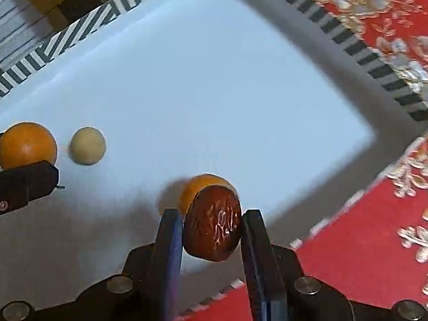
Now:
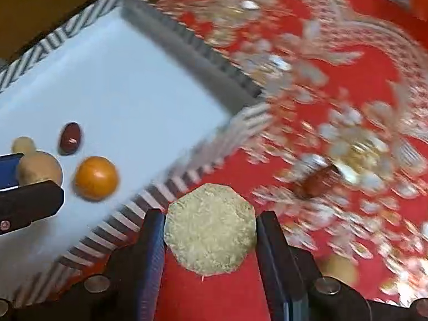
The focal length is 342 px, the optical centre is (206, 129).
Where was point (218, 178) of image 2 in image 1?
[363, 211]
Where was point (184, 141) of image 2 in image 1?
[319, 160]
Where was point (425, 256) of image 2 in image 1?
out of view
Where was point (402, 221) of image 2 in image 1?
out of view
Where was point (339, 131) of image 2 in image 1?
out of view
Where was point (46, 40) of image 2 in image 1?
out of view
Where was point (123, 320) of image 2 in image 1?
on the gripper
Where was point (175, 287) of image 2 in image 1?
out of view
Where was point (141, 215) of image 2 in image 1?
hidden
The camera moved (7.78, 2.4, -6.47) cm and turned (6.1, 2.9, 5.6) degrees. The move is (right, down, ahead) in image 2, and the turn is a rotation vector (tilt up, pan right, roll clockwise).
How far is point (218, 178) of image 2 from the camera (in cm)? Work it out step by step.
In image 1: (363, 211)
Lens distortion: too large to triangulate
Depth ~ 24.4 cm
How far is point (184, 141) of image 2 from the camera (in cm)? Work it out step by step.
In image 1: (319, 160)
Lens distortion: too large to triangulate
Depth ~ 26.4 cm
